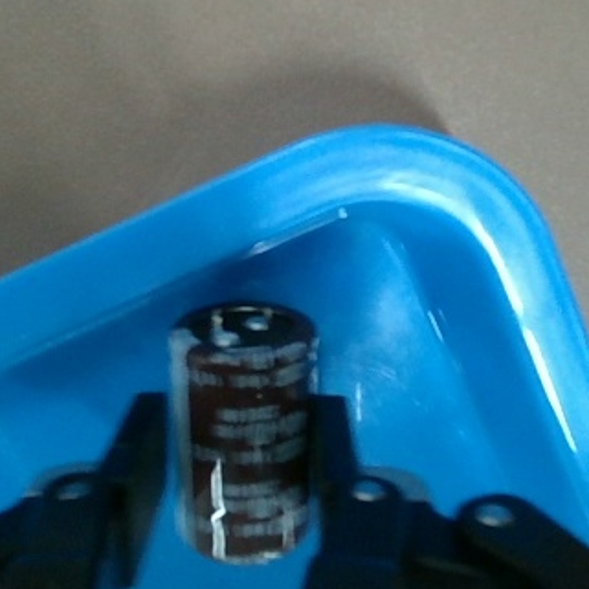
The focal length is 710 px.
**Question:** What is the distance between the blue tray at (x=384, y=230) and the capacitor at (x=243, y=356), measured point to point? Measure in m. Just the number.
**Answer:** 0.046

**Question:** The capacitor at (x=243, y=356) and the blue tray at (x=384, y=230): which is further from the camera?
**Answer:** blue tray

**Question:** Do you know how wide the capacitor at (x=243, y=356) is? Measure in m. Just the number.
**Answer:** 0.026

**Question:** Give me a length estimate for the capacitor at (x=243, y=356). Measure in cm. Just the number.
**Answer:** 5.1

